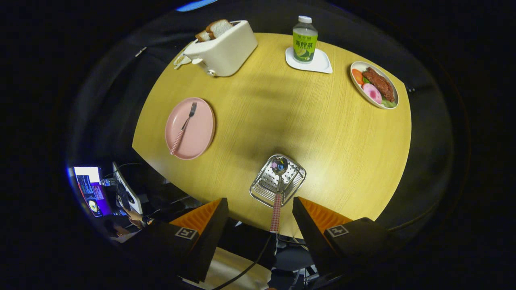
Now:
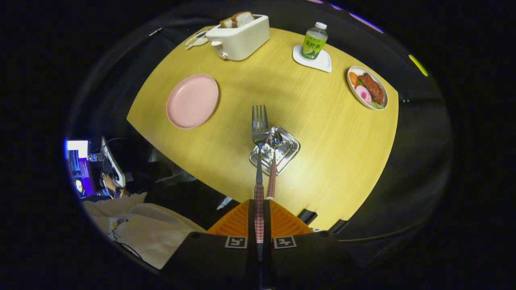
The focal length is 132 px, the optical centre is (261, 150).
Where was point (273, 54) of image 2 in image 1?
[264, 63]
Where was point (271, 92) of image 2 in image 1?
[269, 107]
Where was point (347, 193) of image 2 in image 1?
[367, 207]
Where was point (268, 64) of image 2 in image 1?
[261, 75]
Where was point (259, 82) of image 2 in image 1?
[254, 98]
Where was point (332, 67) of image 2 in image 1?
[332, 67]
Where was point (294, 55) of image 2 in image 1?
[287, 60]
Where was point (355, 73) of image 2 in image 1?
[358, 70]
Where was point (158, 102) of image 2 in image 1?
[157, 130]
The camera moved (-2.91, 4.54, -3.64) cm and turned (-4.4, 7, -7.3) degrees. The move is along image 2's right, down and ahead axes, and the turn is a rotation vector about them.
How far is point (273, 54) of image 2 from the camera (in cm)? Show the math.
Match in image 1: (264, 63)
Lens distortion: too large to triangulate
Estimated depth ≈ 34.6 cm
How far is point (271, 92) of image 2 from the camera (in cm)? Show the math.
Match in image 1: (269, 107)
Lens distortion: too large to triangulate
Estimated depth ≈ 35.4 cm
